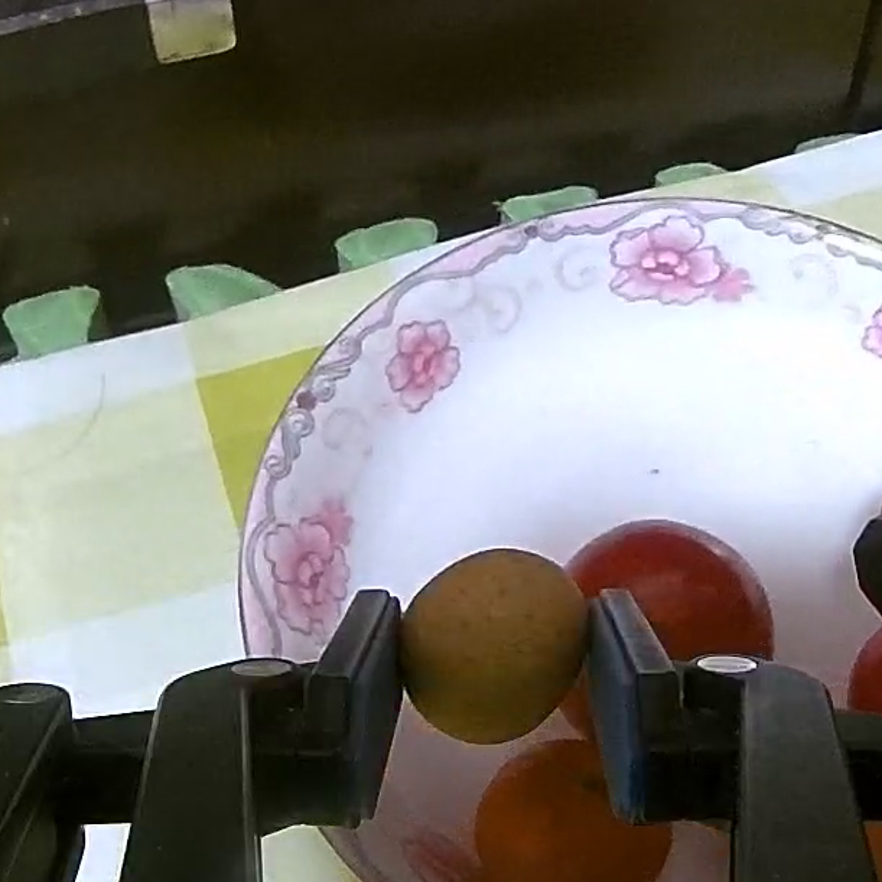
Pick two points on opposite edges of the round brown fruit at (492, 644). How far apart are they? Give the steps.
Physical span ≈ 2.7 cm
Edges: (492, 550), (492, 742)
Span in the image = 742 - 550 = 192 px
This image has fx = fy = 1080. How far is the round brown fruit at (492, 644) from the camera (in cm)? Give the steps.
Depth = focal length · physical span / span in the image = 1080 · 2.7 / 192 = 15.2 cm
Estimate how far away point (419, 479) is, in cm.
22.8
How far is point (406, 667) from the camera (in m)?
0.15
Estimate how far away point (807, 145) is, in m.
0.32
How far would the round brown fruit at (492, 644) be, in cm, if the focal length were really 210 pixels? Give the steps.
Depth = focal length · physical span / span in the image = 210 · 2.7 / 192 = 3.0 cm
